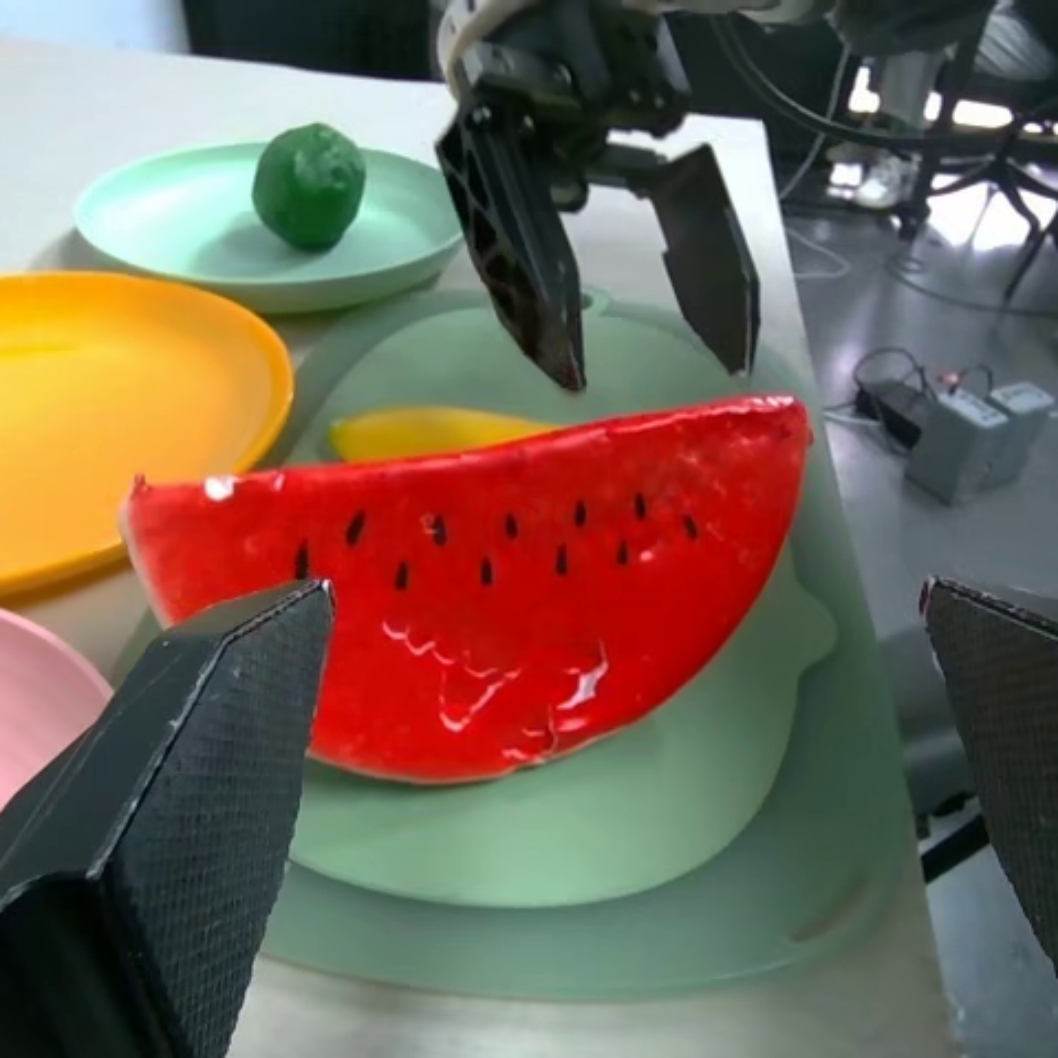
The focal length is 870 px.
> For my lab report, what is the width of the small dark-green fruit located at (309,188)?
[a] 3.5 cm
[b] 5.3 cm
[b] 5.3 cm
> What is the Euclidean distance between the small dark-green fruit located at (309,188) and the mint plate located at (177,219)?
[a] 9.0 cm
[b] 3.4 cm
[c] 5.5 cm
[a] 9.0 cm
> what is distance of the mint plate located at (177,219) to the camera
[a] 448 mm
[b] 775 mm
[a] 448 mm
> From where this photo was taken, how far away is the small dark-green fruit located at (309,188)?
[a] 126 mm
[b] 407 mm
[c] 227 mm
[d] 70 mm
[b] 407 mm
